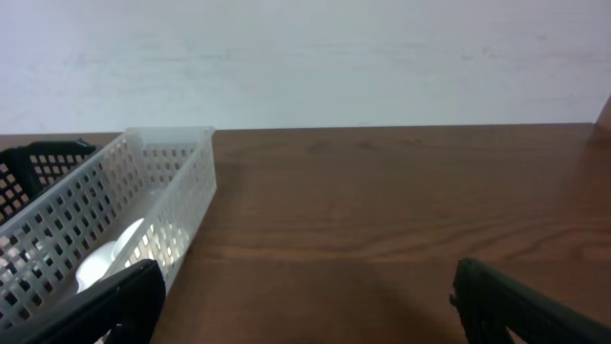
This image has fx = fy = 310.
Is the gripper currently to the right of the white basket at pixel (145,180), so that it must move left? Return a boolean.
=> True
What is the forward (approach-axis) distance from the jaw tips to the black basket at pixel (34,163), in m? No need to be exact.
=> Close to 0.28 metres.
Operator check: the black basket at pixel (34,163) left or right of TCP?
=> Left, no doubt.
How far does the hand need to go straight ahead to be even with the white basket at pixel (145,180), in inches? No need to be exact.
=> About 12 inches along the axis.
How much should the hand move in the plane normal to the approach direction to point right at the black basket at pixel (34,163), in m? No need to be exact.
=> The gripper should go 0.34 metres left and 0.08 metres down.
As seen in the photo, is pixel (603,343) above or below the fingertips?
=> Pixel (603,343) appears below the fingertips in the photo.
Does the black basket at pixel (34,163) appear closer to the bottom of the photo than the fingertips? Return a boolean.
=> False.
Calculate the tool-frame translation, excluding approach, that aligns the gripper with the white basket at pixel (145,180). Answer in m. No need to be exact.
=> It's 0.22 metres left and 0.12 metres down.
